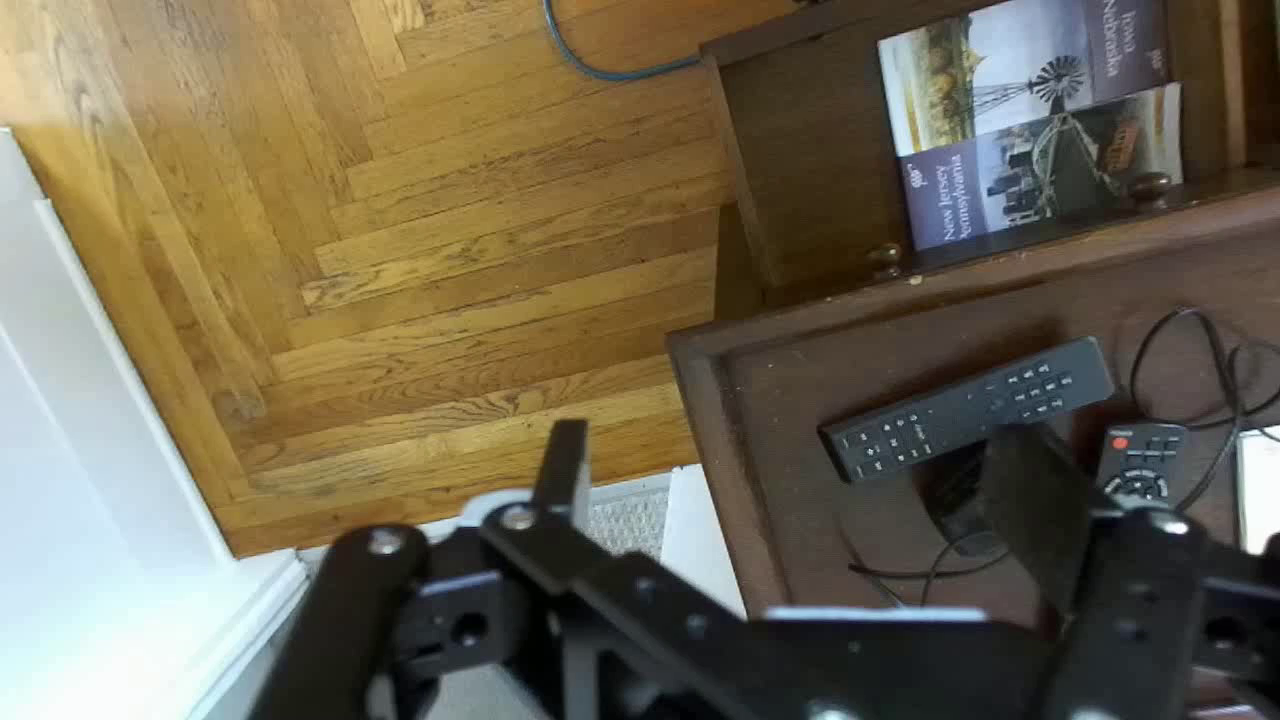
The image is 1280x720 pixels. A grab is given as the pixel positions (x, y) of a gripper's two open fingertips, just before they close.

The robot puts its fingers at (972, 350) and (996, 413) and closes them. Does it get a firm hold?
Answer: Yes

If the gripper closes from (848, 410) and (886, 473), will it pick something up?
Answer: No

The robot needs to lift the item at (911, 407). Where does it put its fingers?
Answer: [[936, 365], [968, 444]]

